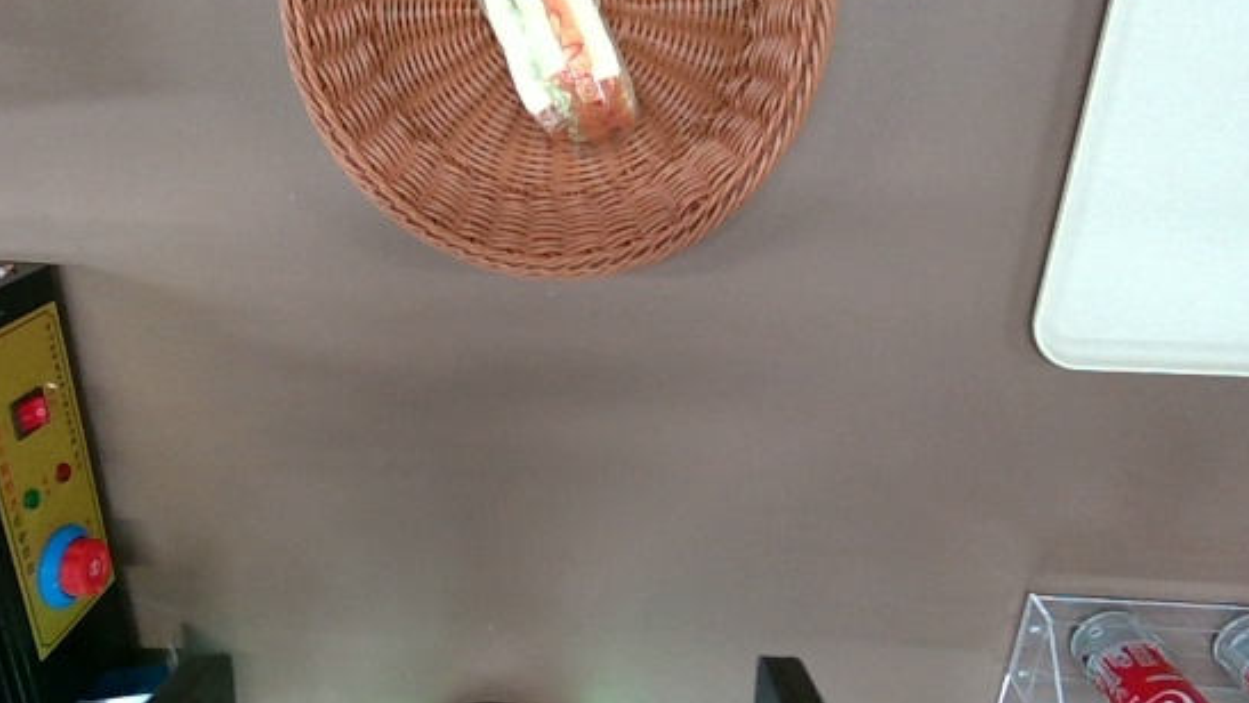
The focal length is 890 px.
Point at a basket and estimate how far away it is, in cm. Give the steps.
Pixel: (405, 101)
Edges: (286, 52), (830, 52)
Size in pixels = 830 - 286 = 544 px
Actual size ~ 29.1 cm
Depth = focal length * actual size / size in pixels = 890 * 29.1 / 544 = 47.6 cm
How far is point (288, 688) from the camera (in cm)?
74.5
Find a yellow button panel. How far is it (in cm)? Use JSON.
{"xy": [26, 469], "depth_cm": 57.2}
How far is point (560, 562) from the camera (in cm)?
66.9
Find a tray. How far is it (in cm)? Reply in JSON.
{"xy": [1190, 147], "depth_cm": 51.1}
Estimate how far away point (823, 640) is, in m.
0.679
